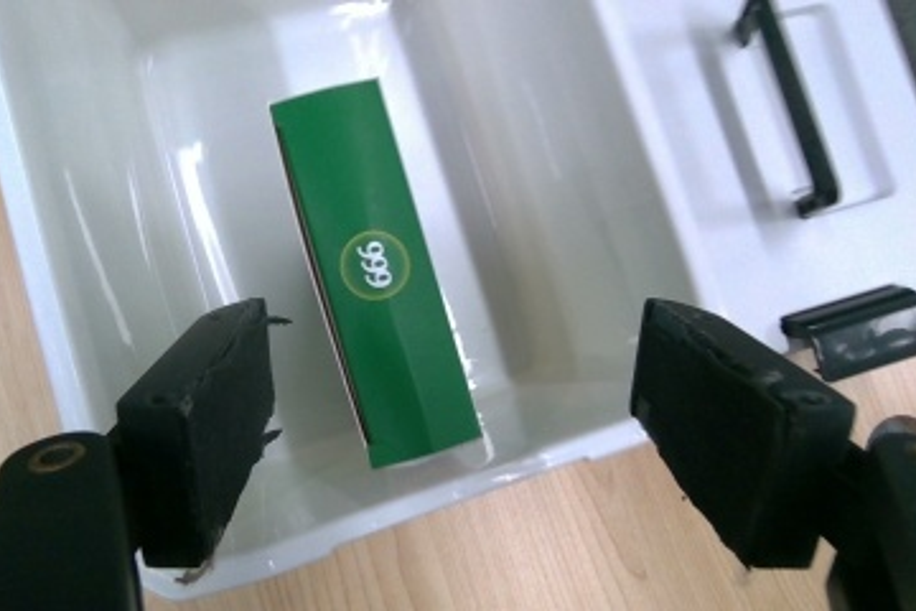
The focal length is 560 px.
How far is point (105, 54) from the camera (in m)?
0.234
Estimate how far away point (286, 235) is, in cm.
27.2
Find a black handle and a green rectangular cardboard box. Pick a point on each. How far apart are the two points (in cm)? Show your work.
Black handle: at (800, 115), depth: about 24.3 cm
Green rectangular cardboard box: at (362, 235), depth: about 13.7 cm
Gap in the image plane: about 19.6 cm
Depth gap = 24.3 - 13.7 = 10.6 cm
Distance = sqrt(gap in the image plane^2 + depth gap^2) = sqrt(19.6^2 + 10.6^2) = 22.3 cm
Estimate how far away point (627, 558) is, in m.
0.272
